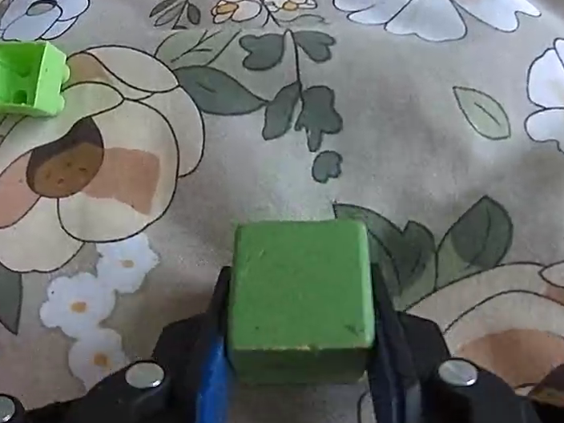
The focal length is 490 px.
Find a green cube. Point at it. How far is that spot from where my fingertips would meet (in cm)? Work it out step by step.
Where the fingertips would meet: pixel (301, 300), depth ≈ 12.9 cm
Green cube: pixel (301, 303), depth ≈ 9.4 cm
Ahead = object depth − fingertip depth = 9.4 − 12.9 = -3.5 cm
Right of the fingertips ≈ 0.0 cm
Down from the fingertips ≈ -0.9 cm
Total distance = √(ahead² + right² + down²) = √((-3.5)² + 0.0² + (-0.9)²) = 3.6 cm
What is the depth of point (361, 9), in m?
0.166
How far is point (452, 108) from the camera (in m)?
0.139
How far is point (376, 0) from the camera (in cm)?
16.7
